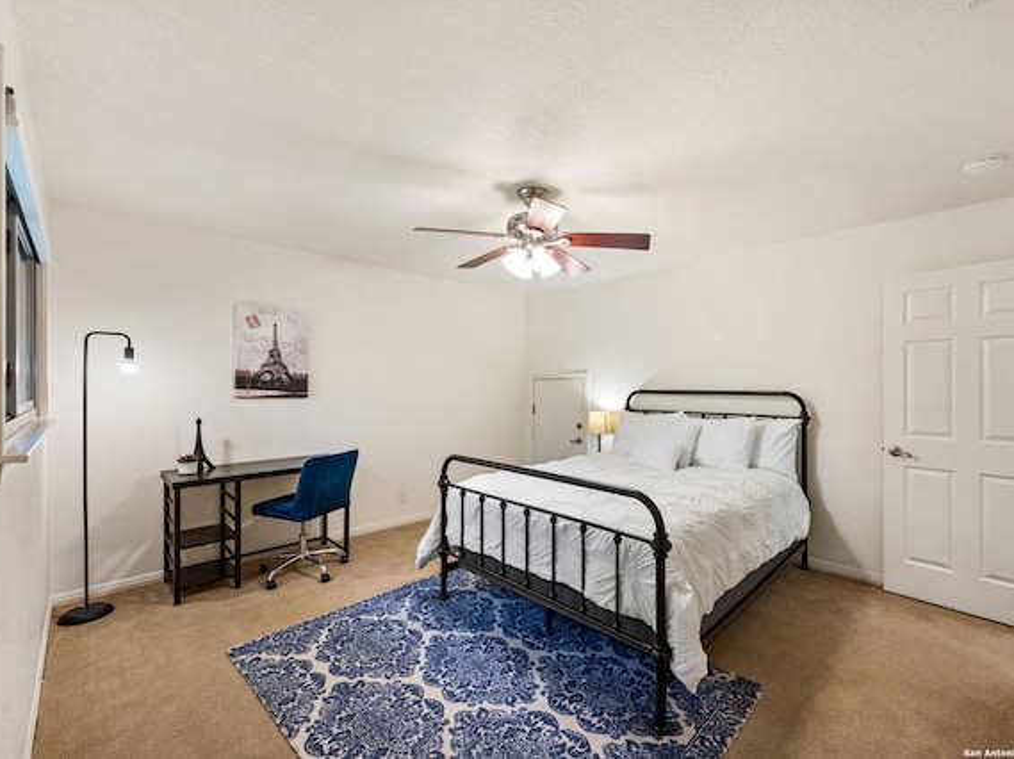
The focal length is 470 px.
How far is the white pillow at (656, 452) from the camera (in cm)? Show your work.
Opposite edges: (630, 455), (681, 454)
True size: about 38.9 cm
Size in the image = sqrt((681 - 630)^2 + (455 - 454)^2) = 51 px
Depth = focal length * true size / size in the image = 470 * 38.9 / 51 = 358.5 cm
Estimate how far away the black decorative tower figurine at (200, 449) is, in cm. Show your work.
Opposite edges: (195, 418), (211, 471)
True size: about 38.5 cm
Size in the image = sqrt((211 - 195)^2 + (471 - 418)^2) = 55 px
Depth = focal length * true size / size in the image = 470 * 38.5 / 55 = 329.0 cm
